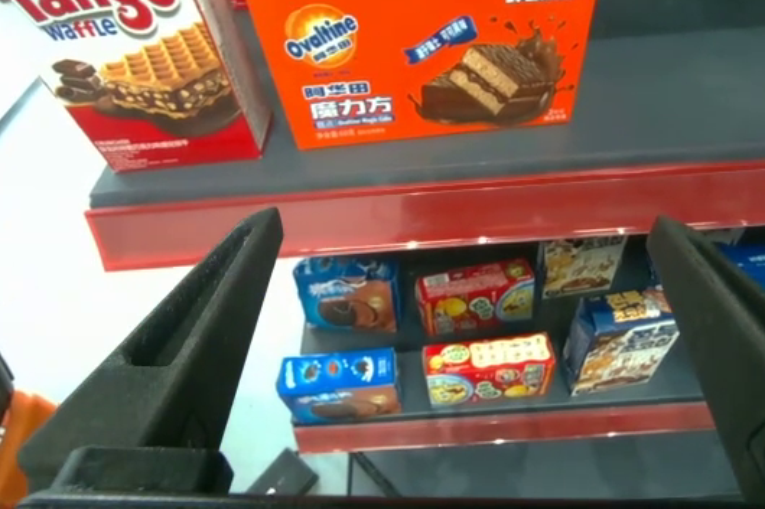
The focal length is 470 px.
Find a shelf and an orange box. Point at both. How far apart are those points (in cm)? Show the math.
Shelf: pixel (485, 205), depth ≈ 26.6 cm
Orange box: pixel (413, 62), depth ≈ 24.5 cm
Offset in the image plane ≈ 8.3 cm
Depth offset = 26.6 - 24.5 = 2.1 cm
Straight-line distance = √(offset in the image plane² + depth offset²) = √(8.3² + 2.1²) = 8.6 cm
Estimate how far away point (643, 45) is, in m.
0.340
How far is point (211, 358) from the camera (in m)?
0.090
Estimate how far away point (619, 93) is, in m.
0.301
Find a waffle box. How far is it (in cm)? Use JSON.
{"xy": [146, 62], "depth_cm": 22.9}
